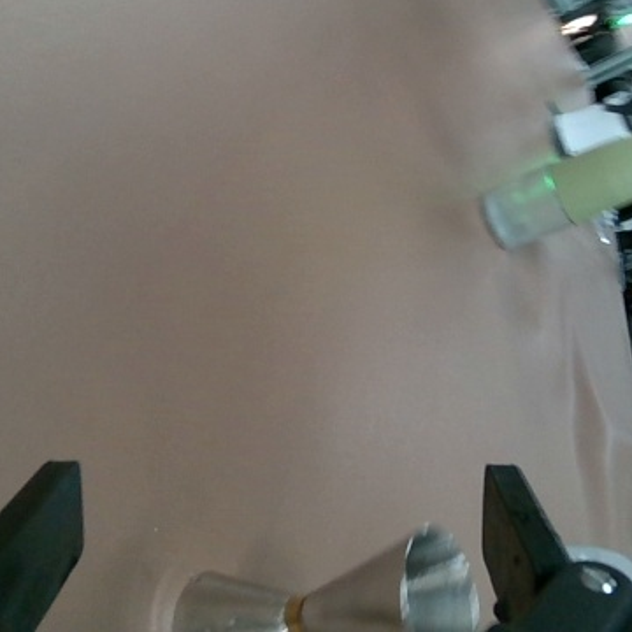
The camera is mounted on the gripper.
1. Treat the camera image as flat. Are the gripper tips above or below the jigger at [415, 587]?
Above.
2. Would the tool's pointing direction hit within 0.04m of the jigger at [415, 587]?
No.
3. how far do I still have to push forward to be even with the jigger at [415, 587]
About 2.4in.
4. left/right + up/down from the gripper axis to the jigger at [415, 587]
Right: 1.6in, then down: 2.8in.
